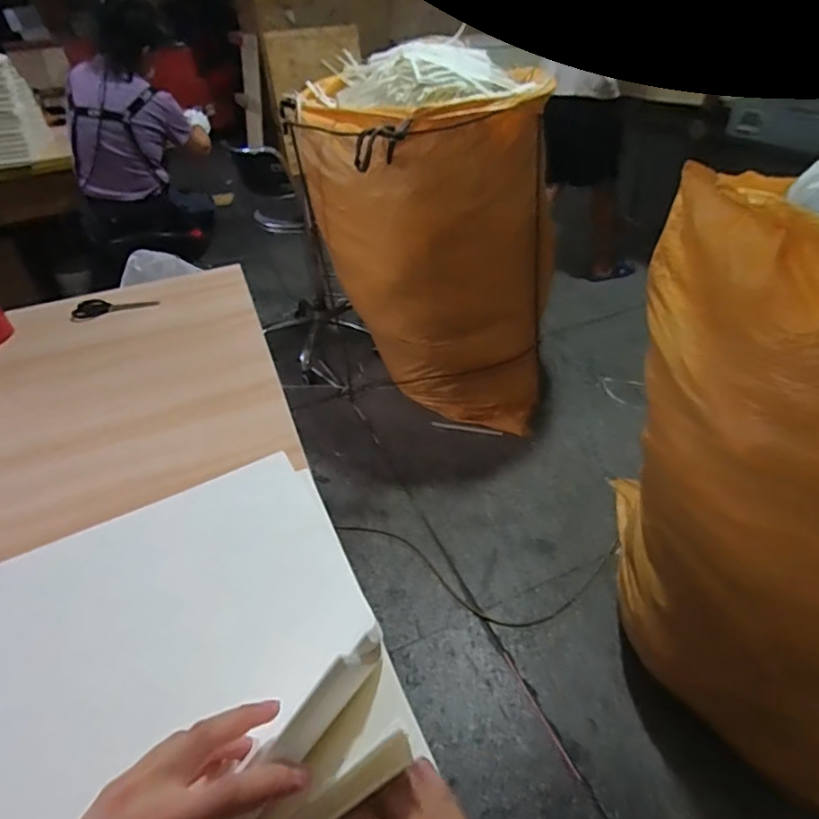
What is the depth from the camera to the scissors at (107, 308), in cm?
111.6
